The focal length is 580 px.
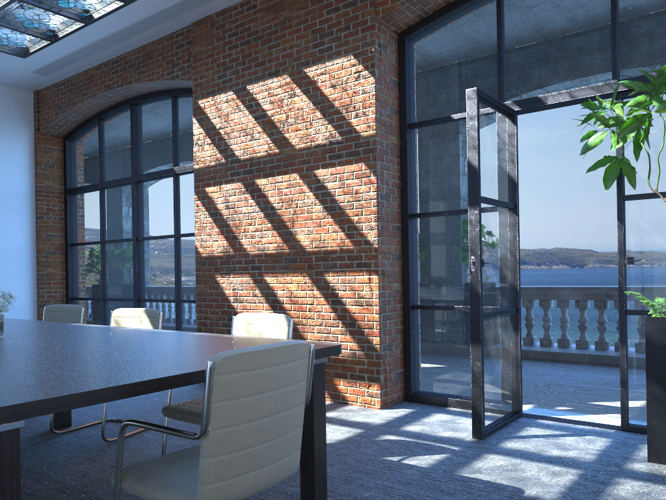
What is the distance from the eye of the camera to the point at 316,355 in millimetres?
2827

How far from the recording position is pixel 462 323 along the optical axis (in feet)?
16.4

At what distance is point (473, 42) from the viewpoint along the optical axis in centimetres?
491

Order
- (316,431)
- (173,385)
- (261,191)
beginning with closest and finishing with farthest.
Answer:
(173,385)
(316,431)
(261,191)

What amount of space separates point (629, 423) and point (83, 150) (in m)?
8.05

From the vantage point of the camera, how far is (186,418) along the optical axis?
10.9 feet

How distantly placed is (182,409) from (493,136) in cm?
294

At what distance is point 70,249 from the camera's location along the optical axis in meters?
8.92

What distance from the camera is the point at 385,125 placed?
5.08 m

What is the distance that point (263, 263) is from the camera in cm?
579

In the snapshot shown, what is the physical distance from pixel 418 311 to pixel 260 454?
3.32 metres

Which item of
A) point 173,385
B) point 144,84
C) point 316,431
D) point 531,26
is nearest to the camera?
point 173,385

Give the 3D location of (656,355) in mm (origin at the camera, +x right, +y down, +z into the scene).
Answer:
(1947, 498, 3468)

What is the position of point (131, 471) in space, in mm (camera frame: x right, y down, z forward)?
(-811, 796, 2321)

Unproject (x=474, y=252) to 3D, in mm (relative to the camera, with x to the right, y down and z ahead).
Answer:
(991, -145, 4038)

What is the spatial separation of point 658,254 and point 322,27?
3429mm

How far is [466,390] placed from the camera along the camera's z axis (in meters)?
4.99

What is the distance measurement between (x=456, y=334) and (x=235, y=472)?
10.9ft

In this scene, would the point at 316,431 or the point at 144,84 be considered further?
the point at 144,84

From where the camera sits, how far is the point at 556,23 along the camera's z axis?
4493 mm

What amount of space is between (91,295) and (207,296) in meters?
3.24

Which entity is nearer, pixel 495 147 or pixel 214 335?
pixel 214 335

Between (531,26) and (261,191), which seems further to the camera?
(261,191)
